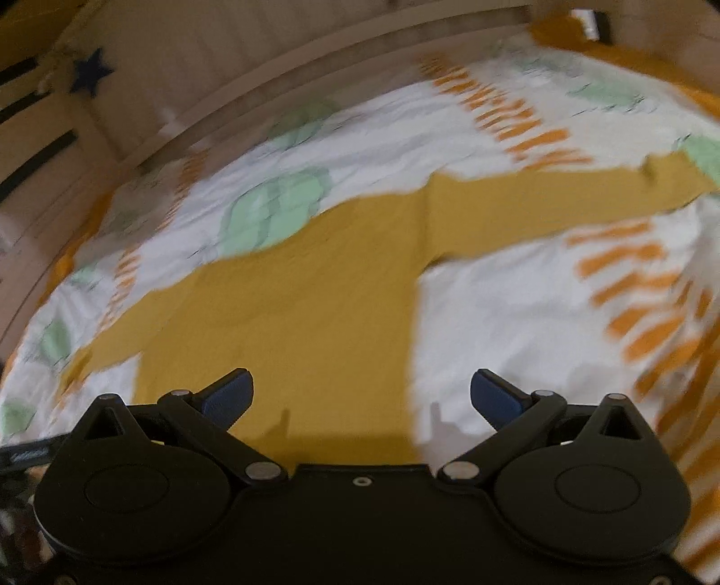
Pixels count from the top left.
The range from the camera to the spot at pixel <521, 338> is 201 mm.
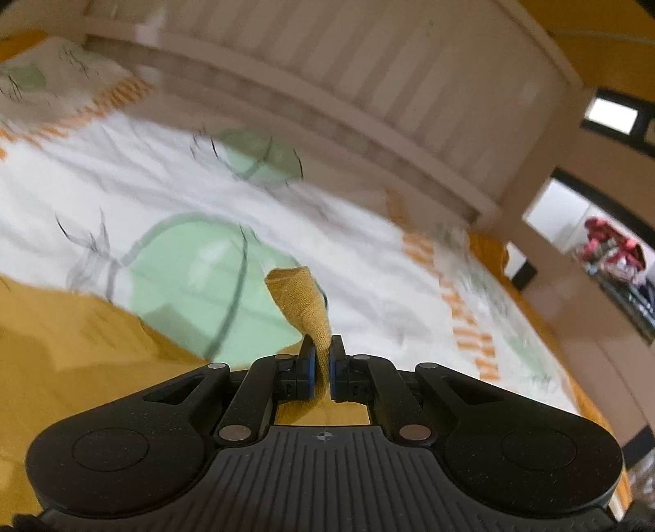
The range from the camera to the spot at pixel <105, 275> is 239 mm.
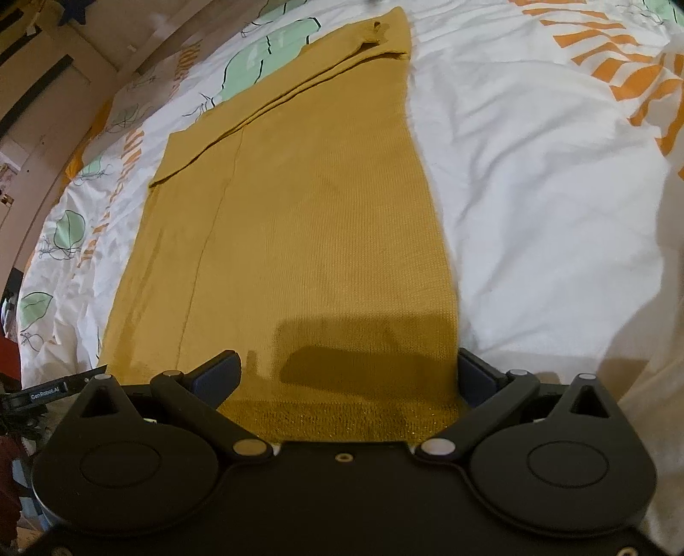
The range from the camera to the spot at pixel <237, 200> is 249 mm.
